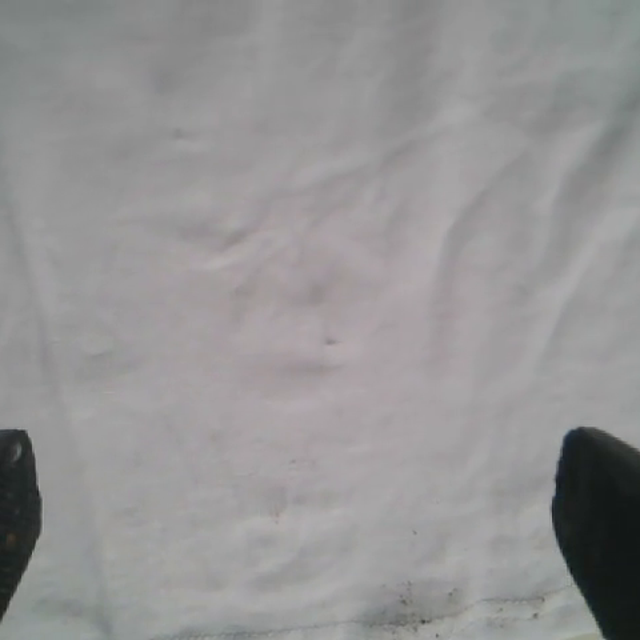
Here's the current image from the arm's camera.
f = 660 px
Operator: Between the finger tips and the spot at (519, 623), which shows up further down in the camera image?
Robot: the spot at (519, 623)
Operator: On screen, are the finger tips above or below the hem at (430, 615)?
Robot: above
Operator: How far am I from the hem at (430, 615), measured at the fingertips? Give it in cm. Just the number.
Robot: 14.7
